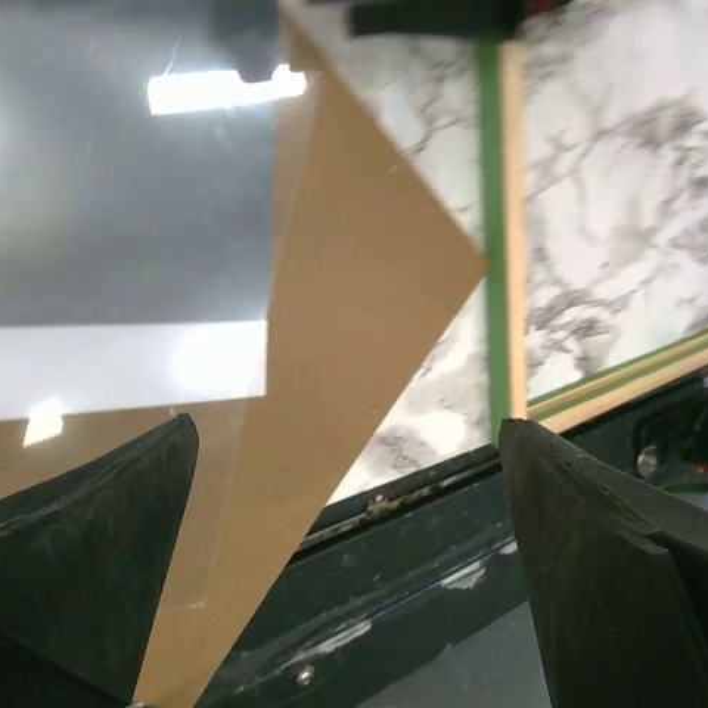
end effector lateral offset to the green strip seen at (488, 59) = 68 mm right
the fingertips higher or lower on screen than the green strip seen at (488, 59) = lower
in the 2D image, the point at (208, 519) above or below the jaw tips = below
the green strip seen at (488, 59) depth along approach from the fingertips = 249 mm
